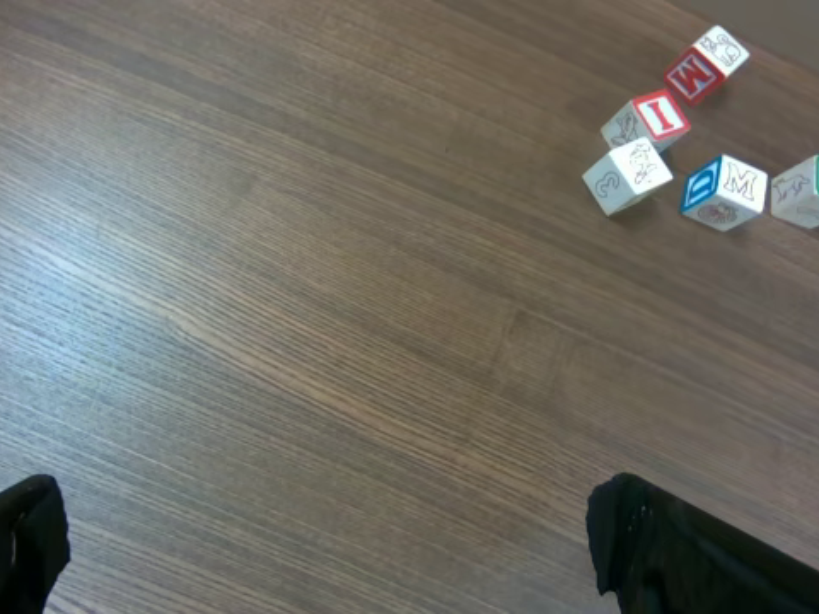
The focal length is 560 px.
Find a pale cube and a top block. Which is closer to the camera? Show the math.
Pale cube: pixel (630, 173), depth ≈ 31.3 cm
Top block: pixel (717, 53), depth ≈ 35.0 cm
Compare the depths: 31.3 < 35.0
Closer to the camera: pale cube
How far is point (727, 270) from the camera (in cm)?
34.0
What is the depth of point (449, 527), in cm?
26.8
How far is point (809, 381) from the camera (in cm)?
32.6
